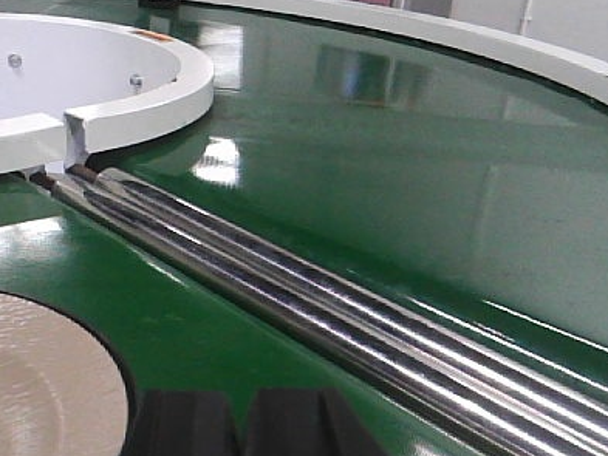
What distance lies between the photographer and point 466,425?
15.62 inches

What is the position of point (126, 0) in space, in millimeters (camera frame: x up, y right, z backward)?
(450, -351, -1500)

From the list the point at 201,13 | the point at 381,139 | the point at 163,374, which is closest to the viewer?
the point at 163,374

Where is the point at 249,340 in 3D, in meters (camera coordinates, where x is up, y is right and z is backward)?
(-0.064, -0.031, -0.432)

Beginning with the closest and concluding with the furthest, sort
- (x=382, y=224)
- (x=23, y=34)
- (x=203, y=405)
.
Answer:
(x=203, y=405) → (x=382, y=224) → (x=23, y=34)

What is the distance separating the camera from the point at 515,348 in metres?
0.464

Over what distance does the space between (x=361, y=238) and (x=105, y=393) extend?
0.313 meters

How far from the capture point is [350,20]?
56.17 inches

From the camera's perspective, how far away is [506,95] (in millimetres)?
1016

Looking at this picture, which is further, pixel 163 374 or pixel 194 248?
pixel 194 248

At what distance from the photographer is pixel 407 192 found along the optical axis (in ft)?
2.217

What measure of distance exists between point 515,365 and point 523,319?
56 millimetres

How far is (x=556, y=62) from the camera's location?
3.603ft

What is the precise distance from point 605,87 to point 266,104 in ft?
1.414

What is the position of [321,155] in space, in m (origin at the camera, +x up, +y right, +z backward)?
(0.070, 0.016, -0.746)

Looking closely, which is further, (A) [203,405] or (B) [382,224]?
(B) [382,224]

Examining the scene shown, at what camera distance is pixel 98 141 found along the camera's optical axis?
0.669 m

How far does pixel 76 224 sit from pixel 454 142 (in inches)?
16.86

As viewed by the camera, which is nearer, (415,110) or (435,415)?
(435,415)

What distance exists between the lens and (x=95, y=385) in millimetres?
302

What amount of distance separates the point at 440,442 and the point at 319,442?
298 millimetres

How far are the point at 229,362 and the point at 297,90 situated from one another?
60.7 centimetres

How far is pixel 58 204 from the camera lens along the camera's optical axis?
57.7cm
